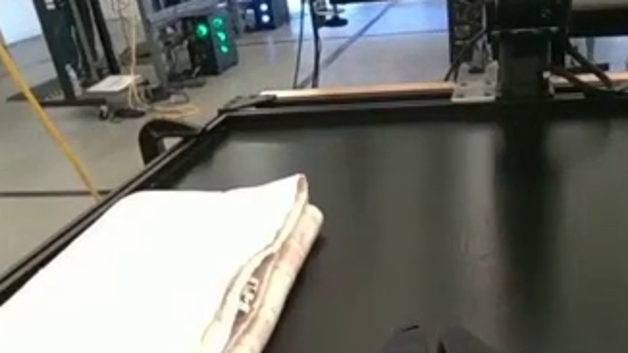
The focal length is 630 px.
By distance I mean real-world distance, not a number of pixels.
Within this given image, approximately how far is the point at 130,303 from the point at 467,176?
321 mm

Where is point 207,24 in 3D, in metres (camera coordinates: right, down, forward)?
(-0.761, -1.092, 4.797)

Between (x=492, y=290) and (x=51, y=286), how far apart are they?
289 millimetres

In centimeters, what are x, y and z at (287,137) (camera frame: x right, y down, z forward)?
(-2.8, -4.3, 74.4)

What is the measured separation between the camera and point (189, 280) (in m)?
0.388

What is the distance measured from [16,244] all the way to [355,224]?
8.181 ft

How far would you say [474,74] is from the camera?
0.829 metres

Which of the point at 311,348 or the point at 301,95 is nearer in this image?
the point at 311,348

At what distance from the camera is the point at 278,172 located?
0.646m

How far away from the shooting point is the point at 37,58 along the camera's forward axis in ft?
17.864

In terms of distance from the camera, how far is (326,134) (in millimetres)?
740

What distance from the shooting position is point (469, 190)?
53.8 centimetres

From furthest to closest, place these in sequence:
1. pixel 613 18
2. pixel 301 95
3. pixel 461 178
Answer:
pixel 613 18 → pixel 301 95 → pixel 461 178

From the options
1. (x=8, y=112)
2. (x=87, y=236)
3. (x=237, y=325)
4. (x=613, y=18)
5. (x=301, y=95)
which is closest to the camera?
(x=237, y=325)

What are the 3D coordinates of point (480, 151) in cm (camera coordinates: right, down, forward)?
(16.7, -2.5, 61.8)

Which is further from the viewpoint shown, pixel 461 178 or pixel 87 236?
pixel 461 178

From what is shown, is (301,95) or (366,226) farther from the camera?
(301,95)

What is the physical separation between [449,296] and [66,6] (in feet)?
15.159

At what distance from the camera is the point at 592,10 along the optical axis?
3.291ft

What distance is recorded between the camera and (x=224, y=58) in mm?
4898

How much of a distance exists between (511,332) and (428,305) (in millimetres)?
58

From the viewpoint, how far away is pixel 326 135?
2.402 ft

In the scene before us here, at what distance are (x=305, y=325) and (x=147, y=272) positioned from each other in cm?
10.9
